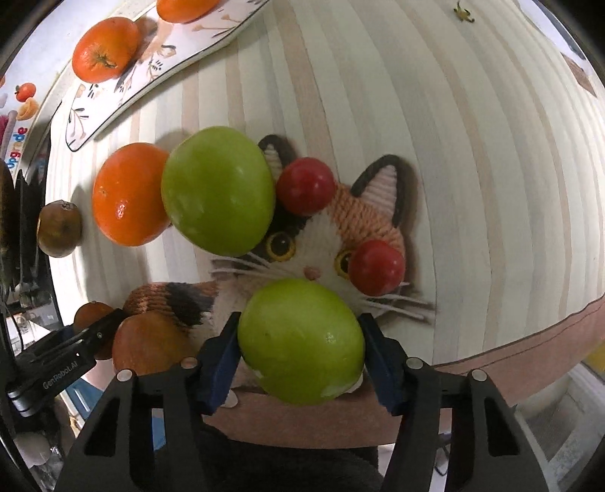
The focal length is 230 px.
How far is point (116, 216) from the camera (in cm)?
9.8
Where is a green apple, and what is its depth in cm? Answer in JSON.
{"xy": [217, 181], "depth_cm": 8.5}
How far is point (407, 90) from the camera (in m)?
0.101
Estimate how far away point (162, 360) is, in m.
0.112
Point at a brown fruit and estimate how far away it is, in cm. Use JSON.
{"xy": [150, 344], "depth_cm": 11.4}
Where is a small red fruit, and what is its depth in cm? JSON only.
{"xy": [305, 188], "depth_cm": 9.9}
